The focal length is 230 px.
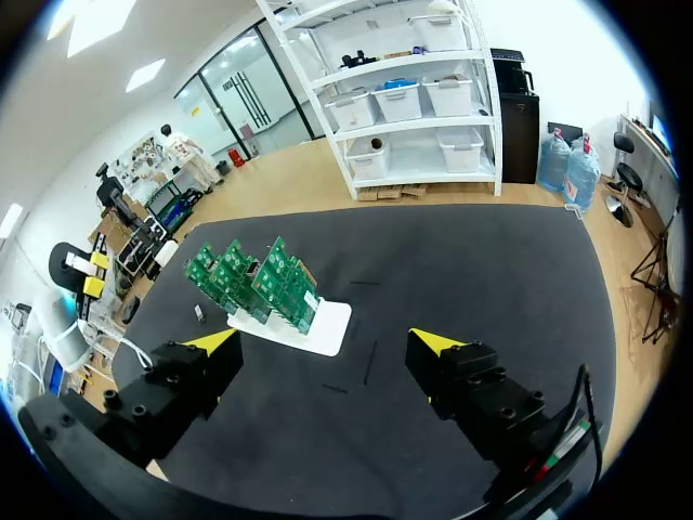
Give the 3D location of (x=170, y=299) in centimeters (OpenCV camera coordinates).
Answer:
(-46.2, 13.6, 52.8)

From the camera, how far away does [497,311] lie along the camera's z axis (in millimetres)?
226

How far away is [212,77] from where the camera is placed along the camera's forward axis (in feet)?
9.08

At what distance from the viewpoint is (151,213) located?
273.4 cm

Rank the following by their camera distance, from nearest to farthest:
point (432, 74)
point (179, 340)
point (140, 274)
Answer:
point (179, 340) → point (432, 74) → point (140, 274)

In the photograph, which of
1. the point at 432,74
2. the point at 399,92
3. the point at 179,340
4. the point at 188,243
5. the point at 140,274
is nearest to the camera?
the point at 179,340

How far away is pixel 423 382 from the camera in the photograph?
0.08 m

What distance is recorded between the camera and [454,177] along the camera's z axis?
4.336ft

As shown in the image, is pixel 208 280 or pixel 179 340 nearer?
pixel 208 280

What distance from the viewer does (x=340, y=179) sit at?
2.12 metres

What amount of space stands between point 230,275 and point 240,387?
179 millimetres

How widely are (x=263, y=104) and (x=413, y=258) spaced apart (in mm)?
3893

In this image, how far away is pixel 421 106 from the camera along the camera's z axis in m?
1.19

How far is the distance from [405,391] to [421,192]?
154.1 centimetres

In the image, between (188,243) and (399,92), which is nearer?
(188,243)

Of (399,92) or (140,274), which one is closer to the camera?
(399,92)

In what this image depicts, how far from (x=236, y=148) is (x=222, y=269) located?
461.9 centimetres

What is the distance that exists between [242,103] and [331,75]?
300.0 cm

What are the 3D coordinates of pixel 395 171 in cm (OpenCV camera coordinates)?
(47.2, -59.3, 156.7)

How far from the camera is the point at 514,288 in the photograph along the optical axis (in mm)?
230

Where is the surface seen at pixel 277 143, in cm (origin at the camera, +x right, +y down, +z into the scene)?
(-96.1, -193.9, 367.8)

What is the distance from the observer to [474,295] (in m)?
0.26

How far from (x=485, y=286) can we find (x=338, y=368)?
223 mm
